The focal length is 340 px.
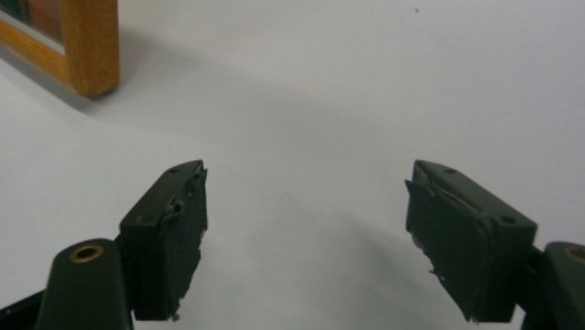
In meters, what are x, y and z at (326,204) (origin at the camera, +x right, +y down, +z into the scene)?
(0.013, 0.016, 0.133)

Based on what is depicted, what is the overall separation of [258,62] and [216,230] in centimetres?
9.7

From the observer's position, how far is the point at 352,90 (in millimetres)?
168

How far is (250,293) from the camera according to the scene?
115mm

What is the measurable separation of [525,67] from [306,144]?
0.402 ft

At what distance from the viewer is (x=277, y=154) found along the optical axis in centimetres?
14.7

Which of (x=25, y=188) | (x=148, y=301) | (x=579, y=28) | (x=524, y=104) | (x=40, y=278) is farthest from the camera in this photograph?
(x=579, y=28)

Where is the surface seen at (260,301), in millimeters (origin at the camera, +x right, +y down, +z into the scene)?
(-11, 46, 113)

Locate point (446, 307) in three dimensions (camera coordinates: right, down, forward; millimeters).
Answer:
(51, 47, 112)

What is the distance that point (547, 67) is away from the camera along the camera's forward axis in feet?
0.57

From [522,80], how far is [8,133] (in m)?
0.26

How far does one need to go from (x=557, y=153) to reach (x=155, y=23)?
21.9 cm

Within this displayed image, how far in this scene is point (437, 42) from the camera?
0.19 metres

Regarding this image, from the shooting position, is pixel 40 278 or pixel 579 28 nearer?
pixel 40 278

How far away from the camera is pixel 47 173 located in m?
0.14

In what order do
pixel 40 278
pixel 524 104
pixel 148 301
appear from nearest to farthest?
pixel 148 301 < pixel 40 278 < pixel 524 104

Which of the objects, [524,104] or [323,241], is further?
[524,104]

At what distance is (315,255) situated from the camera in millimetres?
122

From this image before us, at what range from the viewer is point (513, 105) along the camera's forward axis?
16.0 centimetres

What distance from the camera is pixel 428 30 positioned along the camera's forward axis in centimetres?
19.3

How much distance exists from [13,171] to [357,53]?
0.18 metres

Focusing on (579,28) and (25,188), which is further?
(579,28)

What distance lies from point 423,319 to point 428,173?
5.3 cm
